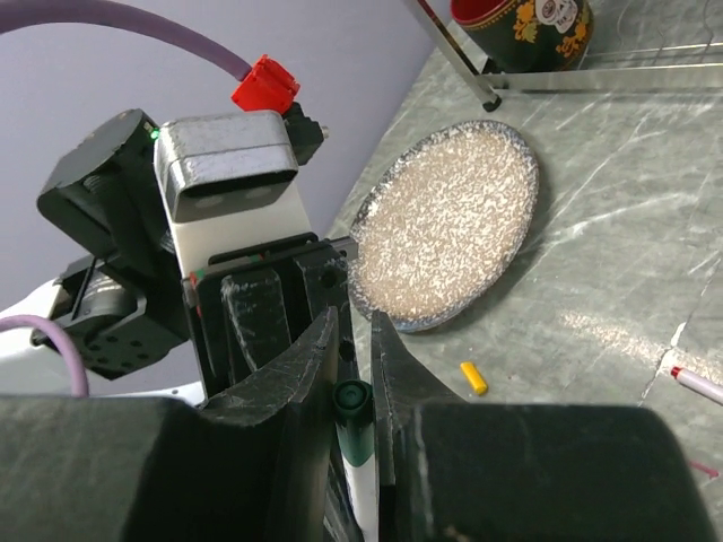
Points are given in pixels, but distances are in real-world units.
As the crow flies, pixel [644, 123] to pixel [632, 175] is 0.055 m.
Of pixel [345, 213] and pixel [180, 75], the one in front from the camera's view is pixel [180, 75].
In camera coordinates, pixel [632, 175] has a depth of 0.387 m.
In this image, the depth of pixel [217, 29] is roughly 0.578 m.
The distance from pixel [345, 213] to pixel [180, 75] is 0.296 m.
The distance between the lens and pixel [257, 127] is 0.147 m.
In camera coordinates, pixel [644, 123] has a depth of 0.399 m.
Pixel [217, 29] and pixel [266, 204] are 0.514 m apart.
